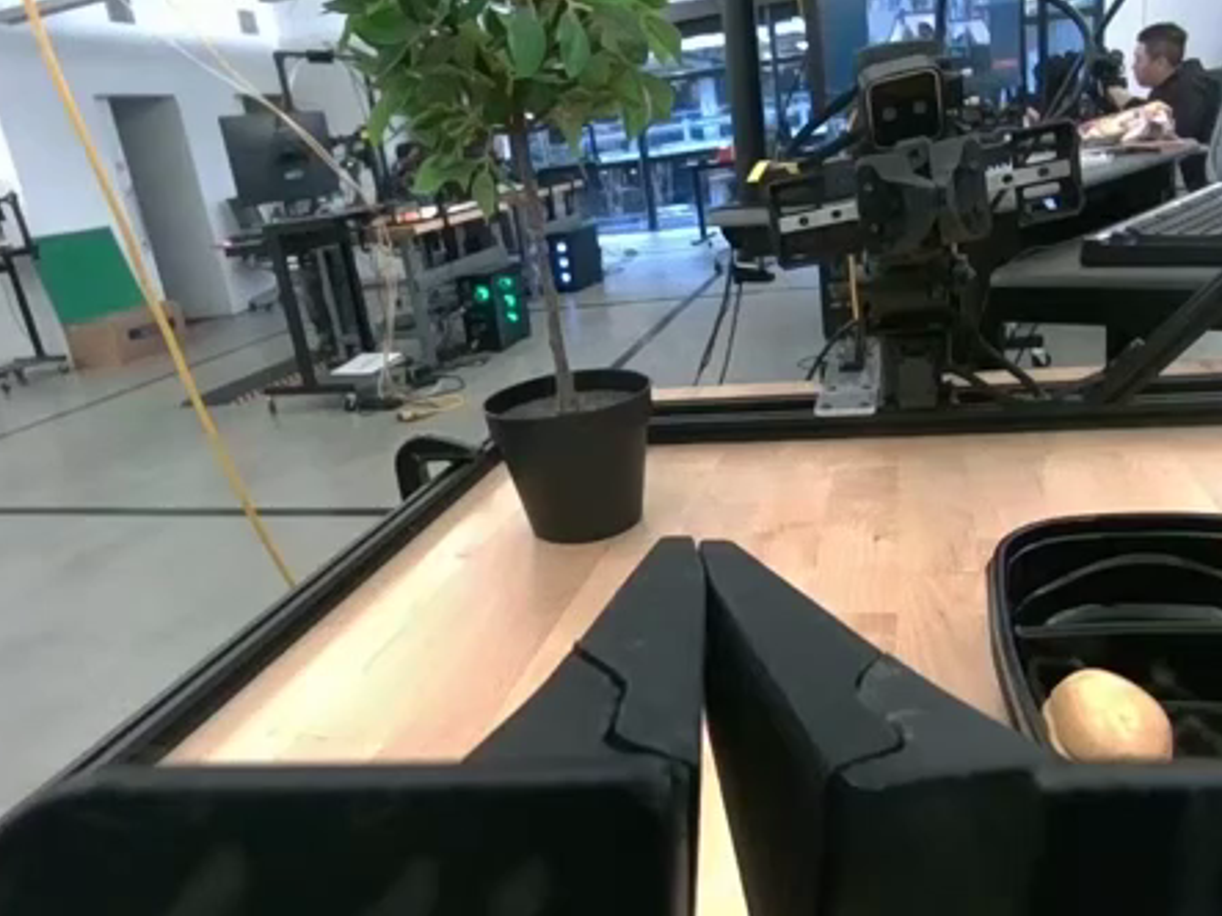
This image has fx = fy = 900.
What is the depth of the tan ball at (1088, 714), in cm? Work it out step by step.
Real size ~ 4.5 cm
Edges: (1041, 714), (1168, 714)
Size in pixels = 1168 - 1041 = 127 px
Distance from the camera = focal length * real size / size in pixels = 900 * 4.5 / 127 = 31.9 cm
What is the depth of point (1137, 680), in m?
0.363
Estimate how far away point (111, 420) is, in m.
5.028
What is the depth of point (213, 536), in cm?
314.8
